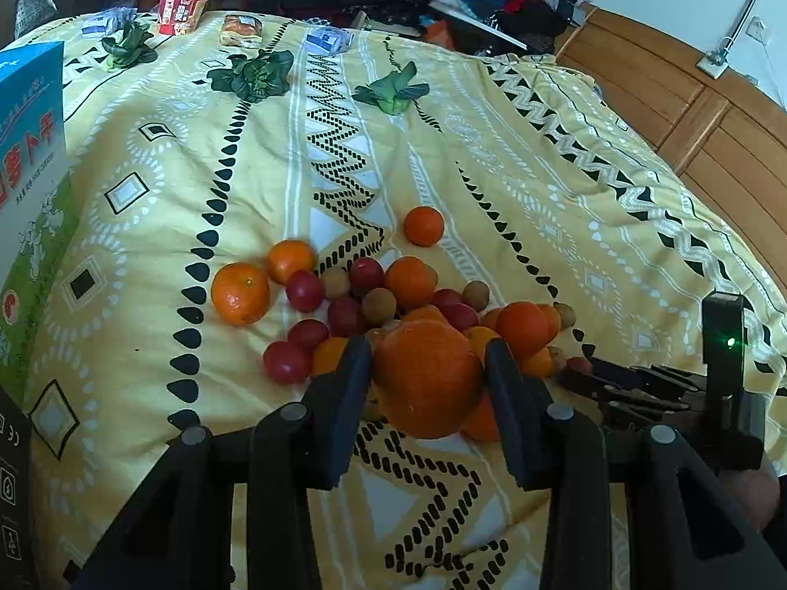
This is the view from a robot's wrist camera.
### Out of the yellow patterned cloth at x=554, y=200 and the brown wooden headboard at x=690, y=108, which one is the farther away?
the brown wooden headboard

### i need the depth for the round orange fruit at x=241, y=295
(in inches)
8 inches

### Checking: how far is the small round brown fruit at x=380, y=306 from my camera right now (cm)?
23 centimeters

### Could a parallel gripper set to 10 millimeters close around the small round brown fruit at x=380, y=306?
no

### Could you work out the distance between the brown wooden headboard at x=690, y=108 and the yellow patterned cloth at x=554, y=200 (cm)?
73 centimeters

